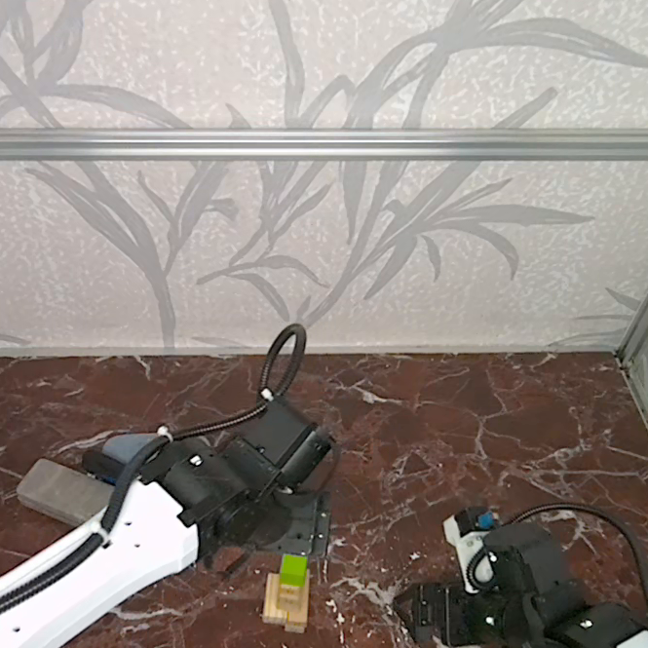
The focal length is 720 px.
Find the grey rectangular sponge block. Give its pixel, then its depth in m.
(63, 492), 1.023 m
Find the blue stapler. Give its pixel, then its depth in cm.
(103, 466), 104.6 cm
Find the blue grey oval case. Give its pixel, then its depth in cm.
(124, 447), 107.5 cm
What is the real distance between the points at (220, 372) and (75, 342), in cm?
27.0
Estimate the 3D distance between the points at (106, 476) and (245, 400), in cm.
26.9
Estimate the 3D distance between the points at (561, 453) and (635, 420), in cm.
15.6
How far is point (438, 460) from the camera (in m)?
1.100
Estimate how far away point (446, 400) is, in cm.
118.5
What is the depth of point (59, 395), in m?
1.192
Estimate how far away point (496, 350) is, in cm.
128.3
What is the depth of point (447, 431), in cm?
113.6
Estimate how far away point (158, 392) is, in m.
1.192
